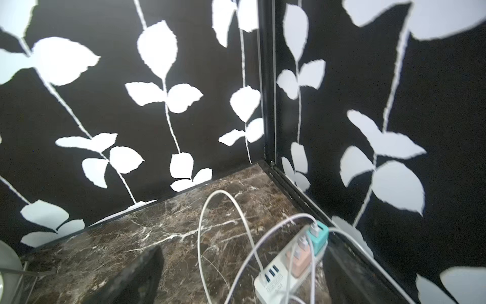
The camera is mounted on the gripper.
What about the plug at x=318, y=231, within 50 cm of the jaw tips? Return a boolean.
true
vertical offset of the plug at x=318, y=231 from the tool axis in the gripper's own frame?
14.1 cm down
